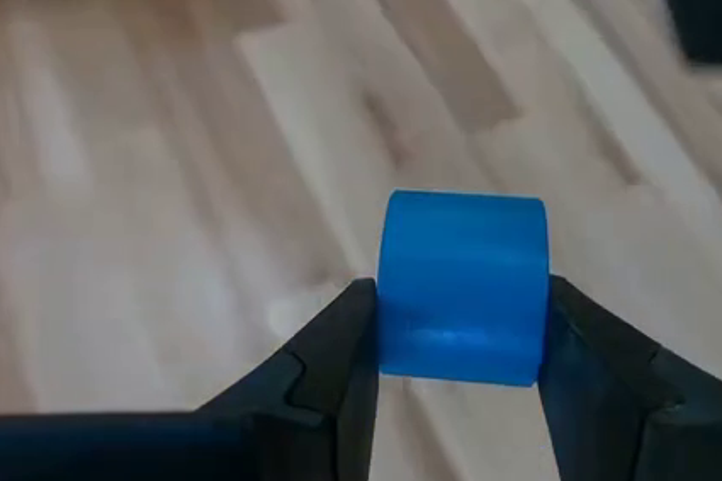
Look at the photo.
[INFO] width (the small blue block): 1.1 inches
